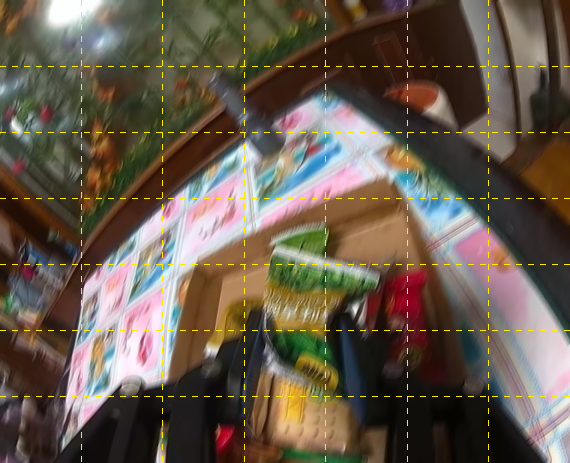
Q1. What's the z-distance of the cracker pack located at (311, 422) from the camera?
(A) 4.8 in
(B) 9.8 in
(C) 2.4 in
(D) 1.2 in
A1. (A)

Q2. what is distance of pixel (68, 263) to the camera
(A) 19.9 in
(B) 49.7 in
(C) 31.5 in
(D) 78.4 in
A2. (B)

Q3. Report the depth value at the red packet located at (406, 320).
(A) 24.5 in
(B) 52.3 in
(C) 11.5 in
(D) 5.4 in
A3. (D)

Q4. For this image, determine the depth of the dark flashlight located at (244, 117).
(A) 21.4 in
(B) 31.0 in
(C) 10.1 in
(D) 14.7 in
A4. (D)

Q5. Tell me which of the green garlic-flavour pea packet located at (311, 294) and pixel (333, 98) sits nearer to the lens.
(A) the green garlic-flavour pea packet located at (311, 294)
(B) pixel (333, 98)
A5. (A)

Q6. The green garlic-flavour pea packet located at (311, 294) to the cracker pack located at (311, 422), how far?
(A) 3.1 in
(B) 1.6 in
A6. (A)

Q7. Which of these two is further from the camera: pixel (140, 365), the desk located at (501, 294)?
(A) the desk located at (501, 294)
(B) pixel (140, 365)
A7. (B)

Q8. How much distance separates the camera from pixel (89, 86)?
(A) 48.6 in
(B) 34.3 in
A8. (B)

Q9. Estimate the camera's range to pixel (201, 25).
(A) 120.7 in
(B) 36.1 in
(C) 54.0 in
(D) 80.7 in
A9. (B)

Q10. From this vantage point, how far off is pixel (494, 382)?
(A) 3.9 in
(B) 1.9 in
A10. (A)

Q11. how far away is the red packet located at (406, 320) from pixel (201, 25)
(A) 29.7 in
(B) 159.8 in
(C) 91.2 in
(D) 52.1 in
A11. (D)

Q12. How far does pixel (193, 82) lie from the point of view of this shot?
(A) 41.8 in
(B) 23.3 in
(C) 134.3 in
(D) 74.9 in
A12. (A)

